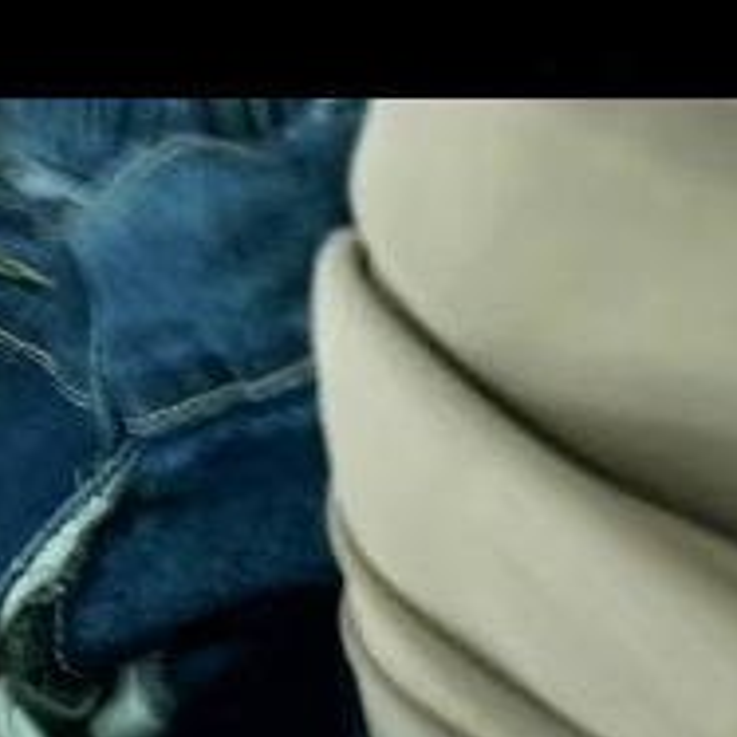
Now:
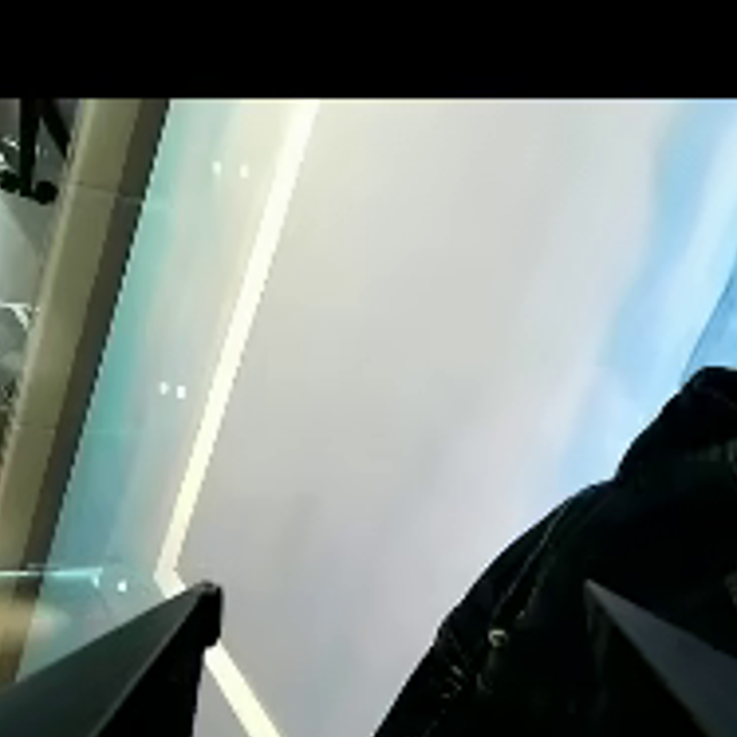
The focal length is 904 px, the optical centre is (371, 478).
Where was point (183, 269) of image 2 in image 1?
out of view
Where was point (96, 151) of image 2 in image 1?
out of view
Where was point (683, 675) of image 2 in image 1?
on the gripper
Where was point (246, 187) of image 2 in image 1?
out of view
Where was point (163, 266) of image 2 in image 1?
out of view
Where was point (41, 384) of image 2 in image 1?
out of view
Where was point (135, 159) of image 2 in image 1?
out of view
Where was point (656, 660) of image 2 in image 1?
on the gripper
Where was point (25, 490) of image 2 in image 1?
out of view
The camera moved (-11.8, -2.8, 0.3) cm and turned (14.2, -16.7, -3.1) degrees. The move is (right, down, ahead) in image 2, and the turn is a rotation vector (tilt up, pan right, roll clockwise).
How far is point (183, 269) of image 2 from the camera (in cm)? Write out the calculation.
Match in image 1: out of view, so can't triangulate
Depth: about 58.3 cm
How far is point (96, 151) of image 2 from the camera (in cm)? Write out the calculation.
Match in image 1: out of view, so can't triangulate
Depth: about 65.5 cm
